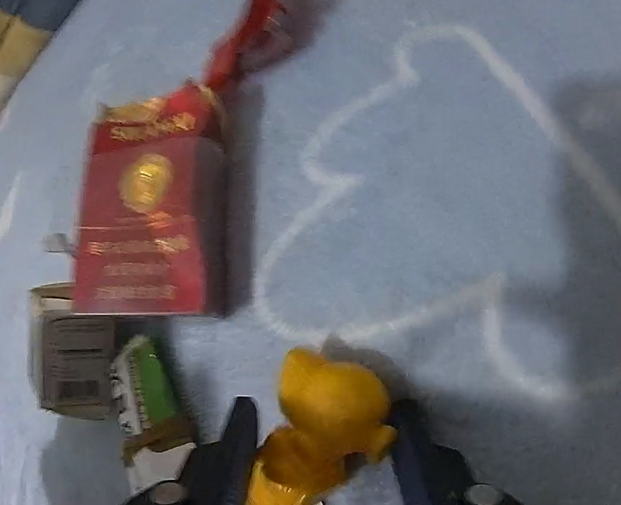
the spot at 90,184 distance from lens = 15.2 centimetres
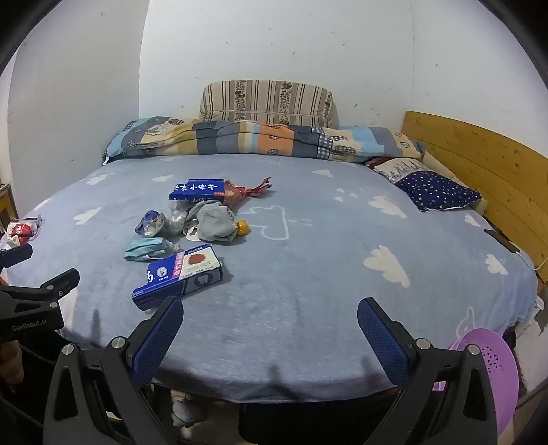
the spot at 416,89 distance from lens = 94.1 centimetres
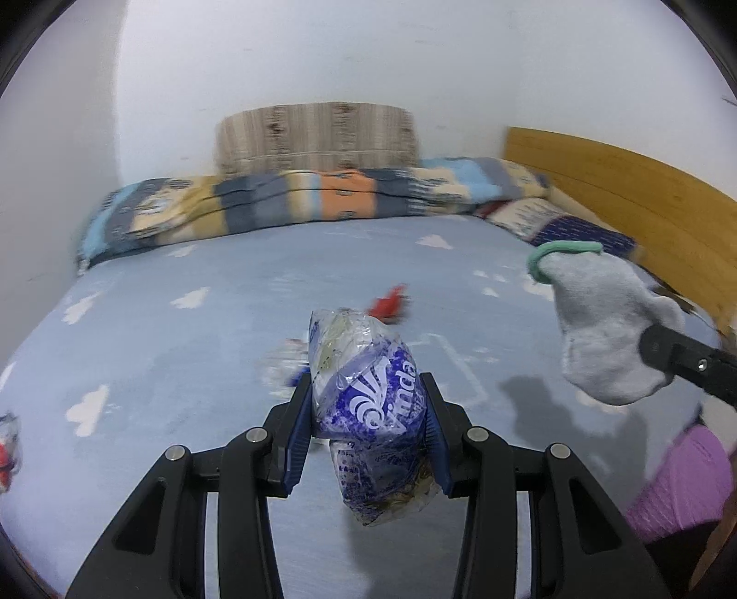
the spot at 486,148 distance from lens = 122.0 centimetres
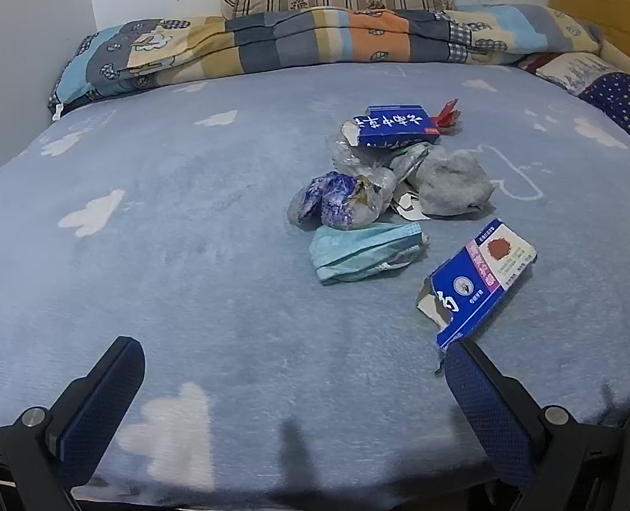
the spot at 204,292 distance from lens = 27.0 centimetres
